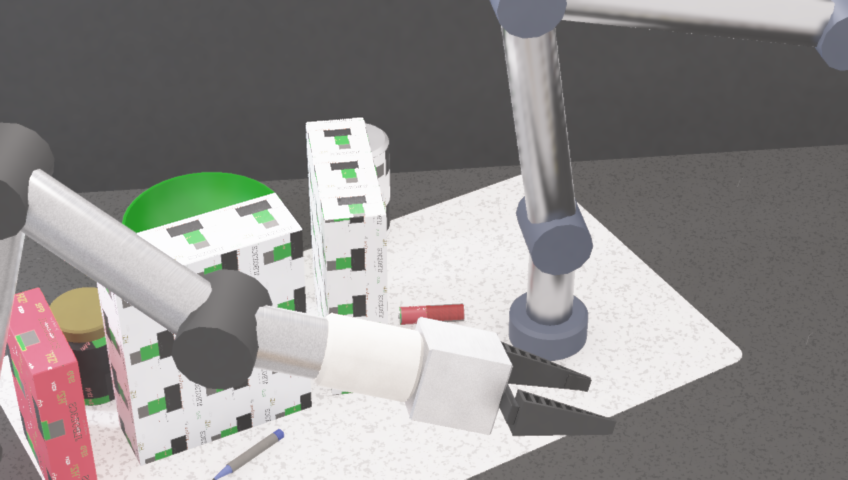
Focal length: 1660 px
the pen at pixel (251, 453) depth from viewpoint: 1.51 metres
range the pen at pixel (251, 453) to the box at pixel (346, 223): 0.23 metres
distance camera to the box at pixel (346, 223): 1.46 metres
